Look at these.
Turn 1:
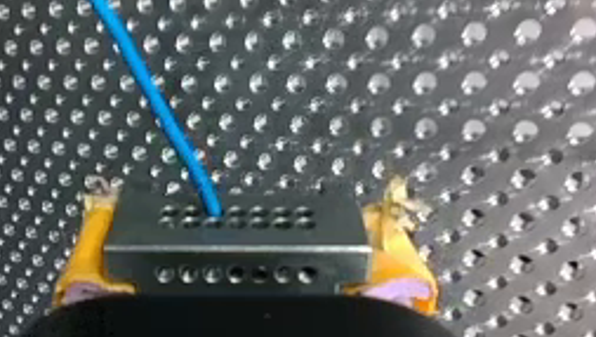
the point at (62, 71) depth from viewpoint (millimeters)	390
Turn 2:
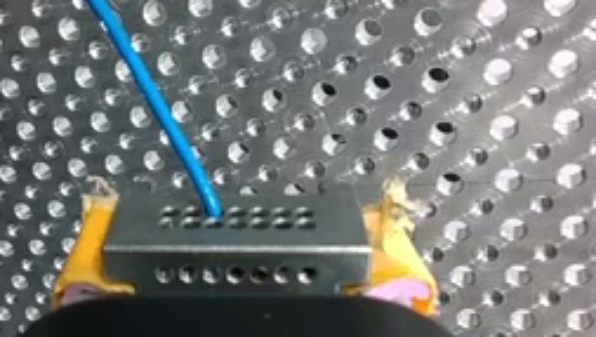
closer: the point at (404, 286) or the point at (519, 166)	point at (404, 286)
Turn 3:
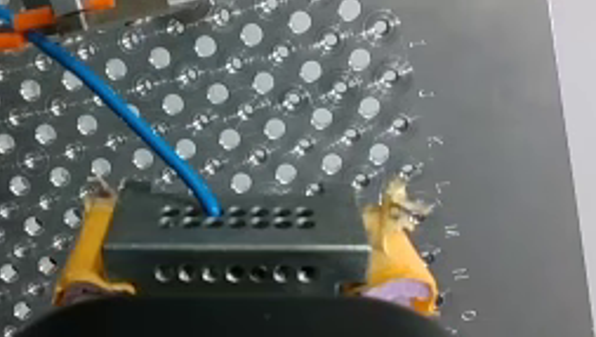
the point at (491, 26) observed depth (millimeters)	287
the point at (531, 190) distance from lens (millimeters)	305
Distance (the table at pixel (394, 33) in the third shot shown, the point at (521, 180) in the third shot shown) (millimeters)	81
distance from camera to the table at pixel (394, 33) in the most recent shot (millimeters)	289
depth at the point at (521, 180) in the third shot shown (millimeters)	304
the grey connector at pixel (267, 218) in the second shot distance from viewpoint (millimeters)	115
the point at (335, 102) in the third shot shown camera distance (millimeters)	298
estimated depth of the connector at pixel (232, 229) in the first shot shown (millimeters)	113
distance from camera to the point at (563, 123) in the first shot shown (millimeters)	292
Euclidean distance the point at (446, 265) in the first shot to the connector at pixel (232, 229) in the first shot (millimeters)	237
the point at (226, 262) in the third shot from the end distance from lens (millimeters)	109
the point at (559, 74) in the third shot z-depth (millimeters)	304
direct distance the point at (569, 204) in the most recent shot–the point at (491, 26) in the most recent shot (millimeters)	82
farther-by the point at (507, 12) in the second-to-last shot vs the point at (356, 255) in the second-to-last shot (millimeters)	126
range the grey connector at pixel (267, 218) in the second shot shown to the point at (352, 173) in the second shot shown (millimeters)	163
